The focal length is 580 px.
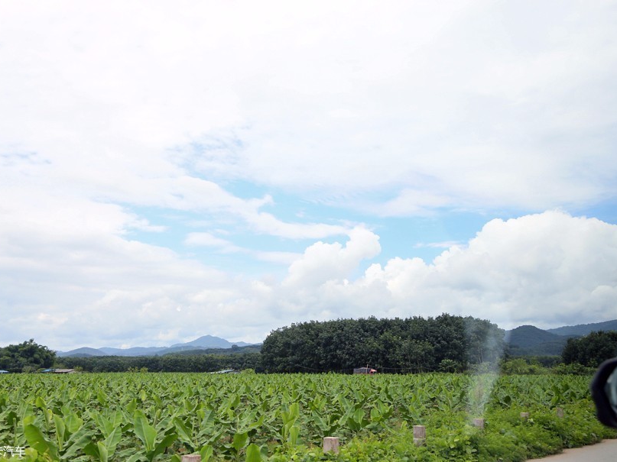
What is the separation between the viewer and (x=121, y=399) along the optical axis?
17.1 meters

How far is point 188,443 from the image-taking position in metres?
9.69

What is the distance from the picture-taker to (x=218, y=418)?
37.8 feet

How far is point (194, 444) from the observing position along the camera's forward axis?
392 inches

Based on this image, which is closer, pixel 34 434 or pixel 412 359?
pixel 34 434

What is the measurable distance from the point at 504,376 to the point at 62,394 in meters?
18.7

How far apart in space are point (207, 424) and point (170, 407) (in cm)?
213

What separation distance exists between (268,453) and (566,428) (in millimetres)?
6496

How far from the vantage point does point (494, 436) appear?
10259mm

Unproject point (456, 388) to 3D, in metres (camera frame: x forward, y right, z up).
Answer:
(20.07, 5.15, -5.50)

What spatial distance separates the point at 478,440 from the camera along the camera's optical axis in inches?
387

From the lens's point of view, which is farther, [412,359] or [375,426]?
[412,359]

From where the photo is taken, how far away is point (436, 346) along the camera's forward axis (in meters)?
54.2

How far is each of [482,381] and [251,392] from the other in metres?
7.97

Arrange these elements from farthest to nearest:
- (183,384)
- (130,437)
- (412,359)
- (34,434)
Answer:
1. (412,359)
2. (183,384)
3. (130,437)
4. (34,434)

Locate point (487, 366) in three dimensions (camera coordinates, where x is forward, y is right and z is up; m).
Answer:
(25.97, 8.08, -6.13)

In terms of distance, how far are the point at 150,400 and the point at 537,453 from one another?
12701 mm

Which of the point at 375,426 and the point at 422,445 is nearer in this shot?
the point at 422,445

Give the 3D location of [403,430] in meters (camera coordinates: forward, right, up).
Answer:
(11.15, 1.83, -3.86)

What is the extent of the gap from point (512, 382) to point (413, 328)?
3641 cm

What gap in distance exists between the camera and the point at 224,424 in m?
11.7

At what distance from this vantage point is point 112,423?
996 cm

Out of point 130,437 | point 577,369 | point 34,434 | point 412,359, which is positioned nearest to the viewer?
point 34,434
